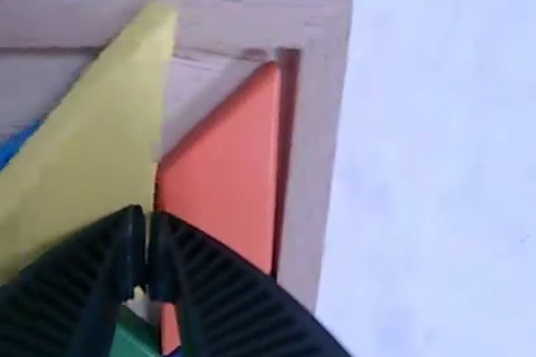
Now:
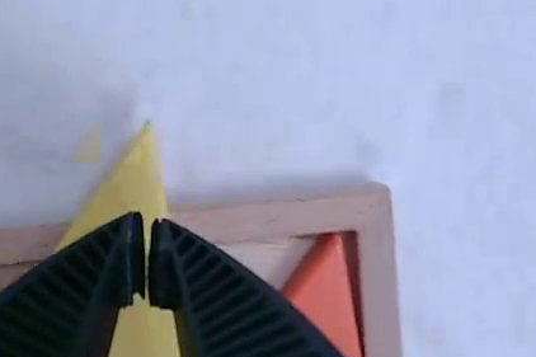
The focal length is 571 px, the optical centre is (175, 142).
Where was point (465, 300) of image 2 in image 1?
[414, 153]
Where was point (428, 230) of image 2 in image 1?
[389, 63]
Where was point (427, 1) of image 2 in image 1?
out of view
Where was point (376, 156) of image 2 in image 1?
out of view
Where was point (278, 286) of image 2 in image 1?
[195, 115]
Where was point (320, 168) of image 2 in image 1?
out of view
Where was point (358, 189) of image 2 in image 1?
out of view
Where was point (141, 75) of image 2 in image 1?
out of view
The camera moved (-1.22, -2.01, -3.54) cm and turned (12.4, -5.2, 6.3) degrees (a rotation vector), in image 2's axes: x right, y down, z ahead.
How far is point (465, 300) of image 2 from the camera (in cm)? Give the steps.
In image 1: (414, 153)
Lens distortion: small
Corrected for the turn = (414, 153) rotated by (-12.4, 5.2, -6.3) degrees = (491, 251)
Disparity in y = 251 - 300 = -49 px
Pixels from centre = 251 - 142 = 109 px
Depth = (focal length · move down - pixels from centre · move ahead) / disparity = (571 · (-2.01) - 109 · (-3.54)) / (-49) = (-1147.71 - (-385.86)) / (-49) = -761.85 / (-49) = 15.5 cm
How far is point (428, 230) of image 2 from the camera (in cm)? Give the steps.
In image 1: (389, 63)
Lens distortion: small
Corrected for the turn = (389, 63) rotated by (-12.4, 5.2, -6.3) degrees = (444, 160)
Disparity in y = 160 - 230 = -70 px
Pixels from centre = 160 - 142 = 18 px
Depth = (focal length · move down - pixels from centre · move ahead) / disparity = (571 · (-2.01) - 18 · (-3.54)) / (-70) = (-1147.71 - (-63.72)) / (-70) = -1083.99 / (-70) = 15.5 cm
